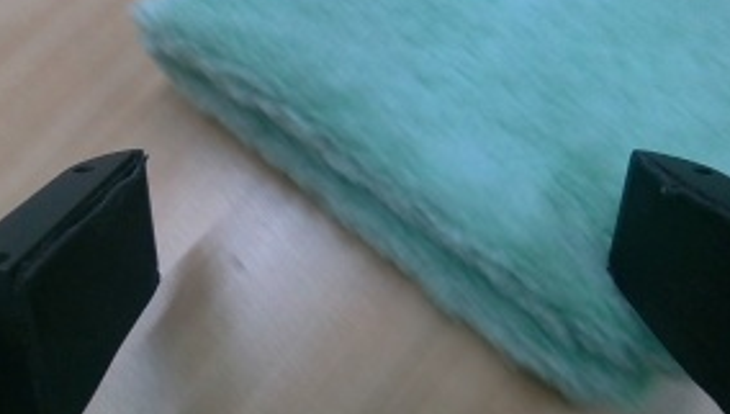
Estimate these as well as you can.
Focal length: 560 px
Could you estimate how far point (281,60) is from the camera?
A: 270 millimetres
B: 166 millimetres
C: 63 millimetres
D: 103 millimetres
D

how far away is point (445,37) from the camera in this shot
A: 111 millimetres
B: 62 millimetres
A

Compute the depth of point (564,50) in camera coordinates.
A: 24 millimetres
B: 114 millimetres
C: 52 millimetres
B

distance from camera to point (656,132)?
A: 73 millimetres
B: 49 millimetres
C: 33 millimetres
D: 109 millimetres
D

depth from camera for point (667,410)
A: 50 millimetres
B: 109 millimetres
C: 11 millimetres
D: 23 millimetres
B

